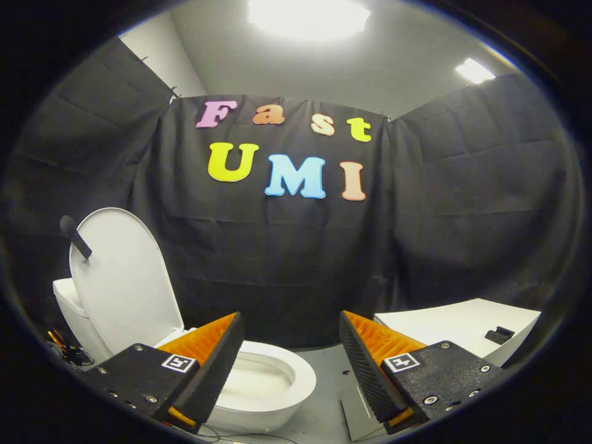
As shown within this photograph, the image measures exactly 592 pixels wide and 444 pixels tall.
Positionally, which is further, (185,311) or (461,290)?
(185,311)

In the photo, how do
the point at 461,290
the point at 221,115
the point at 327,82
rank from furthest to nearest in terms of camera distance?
the point at 327,82 → the point at 221,115 → the point at 461,290

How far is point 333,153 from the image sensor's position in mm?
1242

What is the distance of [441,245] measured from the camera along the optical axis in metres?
0.860

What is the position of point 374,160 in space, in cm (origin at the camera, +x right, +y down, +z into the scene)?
(54.2, -49.4, 127.9)

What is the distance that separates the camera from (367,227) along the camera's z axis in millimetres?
1228

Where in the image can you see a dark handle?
(74, 237)

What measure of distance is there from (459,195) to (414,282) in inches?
24.14

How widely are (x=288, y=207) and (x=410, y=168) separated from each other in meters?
0.848

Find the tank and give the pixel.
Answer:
[69,308]

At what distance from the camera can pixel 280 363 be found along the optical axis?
41.0 cm

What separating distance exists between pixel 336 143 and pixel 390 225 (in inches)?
28.10

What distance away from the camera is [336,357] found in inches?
38.57

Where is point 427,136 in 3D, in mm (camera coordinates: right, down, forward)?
(874, -663, 1022)

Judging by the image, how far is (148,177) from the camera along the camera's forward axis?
102.2 centimetres

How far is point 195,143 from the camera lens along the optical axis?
1.116m

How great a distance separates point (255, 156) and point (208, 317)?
1.169 meters

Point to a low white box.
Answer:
(458, 327)

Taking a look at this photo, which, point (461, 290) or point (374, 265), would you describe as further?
point (374, 265)

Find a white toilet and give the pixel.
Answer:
(267, 383)

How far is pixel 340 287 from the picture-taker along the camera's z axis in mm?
1163
